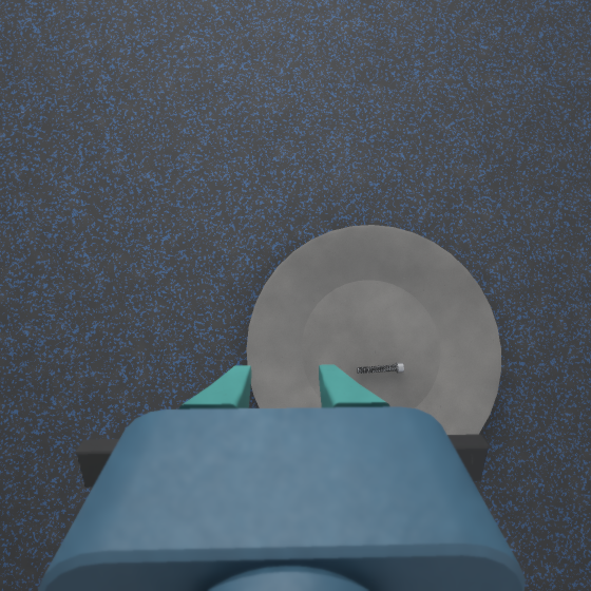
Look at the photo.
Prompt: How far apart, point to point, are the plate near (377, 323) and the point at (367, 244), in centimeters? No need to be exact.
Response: 7

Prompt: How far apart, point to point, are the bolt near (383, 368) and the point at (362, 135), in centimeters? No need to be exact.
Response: 23

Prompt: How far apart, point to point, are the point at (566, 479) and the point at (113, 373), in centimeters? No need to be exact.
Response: 41

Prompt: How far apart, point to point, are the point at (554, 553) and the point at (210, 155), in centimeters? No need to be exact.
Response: 47

